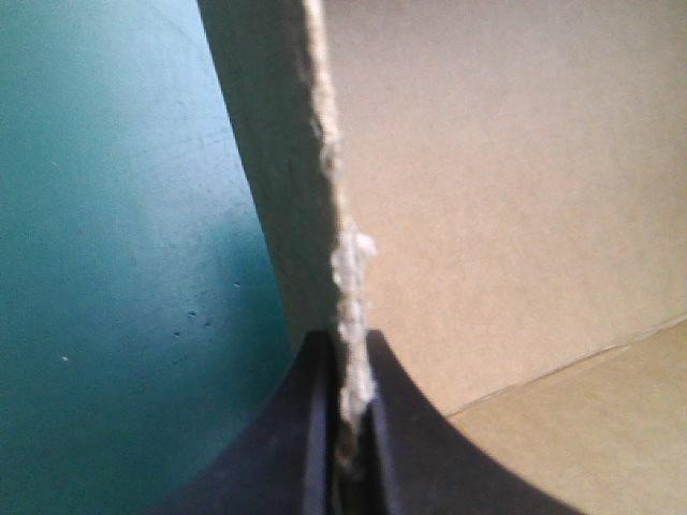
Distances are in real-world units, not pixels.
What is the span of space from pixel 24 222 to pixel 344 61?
0.213m

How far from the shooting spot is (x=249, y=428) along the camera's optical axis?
79 millimetres

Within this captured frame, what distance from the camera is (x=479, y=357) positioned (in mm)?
213

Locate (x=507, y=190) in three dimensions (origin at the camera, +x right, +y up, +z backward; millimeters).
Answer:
(64, 16, -204)

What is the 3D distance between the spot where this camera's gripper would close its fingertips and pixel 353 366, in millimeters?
23

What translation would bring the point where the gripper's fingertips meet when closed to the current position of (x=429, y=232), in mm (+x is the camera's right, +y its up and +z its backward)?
(32, 31, -77)

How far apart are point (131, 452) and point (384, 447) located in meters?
0.255

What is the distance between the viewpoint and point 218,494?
0.063 metres

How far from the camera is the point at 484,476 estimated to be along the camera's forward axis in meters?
0.065

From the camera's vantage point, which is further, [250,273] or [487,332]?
[250,273]

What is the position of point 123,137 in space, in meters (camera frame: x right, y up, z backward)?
(-0.127, 0.055, -0.314)

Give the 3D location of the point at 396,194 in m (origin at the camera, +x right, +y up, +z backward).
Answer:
(0.021, 0.013, -0.191)

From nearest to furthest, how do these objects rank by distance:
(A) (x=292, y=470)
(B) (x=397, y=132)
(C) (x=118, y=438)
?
(A) (x=292, y=470) < (B) (x=397, y=132) < (C) (x=118, y=438)

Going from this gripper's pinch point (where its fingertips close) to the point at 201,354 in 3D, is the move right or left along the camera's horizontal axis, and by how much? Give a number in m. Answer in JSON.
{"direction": "left", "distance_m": 0.080}

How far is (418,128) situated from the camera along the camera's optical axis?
190 millimetres

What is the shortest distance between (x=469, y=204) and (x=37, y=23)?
278mm

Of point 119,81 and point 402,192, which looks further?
point 119,81

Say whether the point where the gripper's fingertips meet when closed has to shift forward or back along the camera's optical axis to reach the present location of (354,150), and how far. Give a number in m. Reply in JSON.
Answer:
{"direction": "forward", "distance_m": 0.064}

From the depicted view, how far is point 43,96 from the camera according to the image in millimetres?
307

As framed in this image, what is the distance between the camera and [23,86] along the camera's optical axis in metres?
0.305

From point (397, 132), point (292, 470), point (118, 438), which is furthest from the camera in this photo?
point (118, 438)

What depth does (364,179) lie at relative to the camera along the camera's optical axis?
18.7cm

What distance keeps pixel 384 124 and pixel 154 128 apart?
186 mm

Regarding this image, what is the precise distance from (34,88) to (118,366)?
0.542ft

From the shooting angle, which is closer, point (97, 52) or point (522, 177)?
point (522, 177)

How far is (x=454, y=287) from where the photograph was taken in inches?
8.04

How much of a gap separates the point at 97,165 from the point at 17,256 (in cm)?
6.4
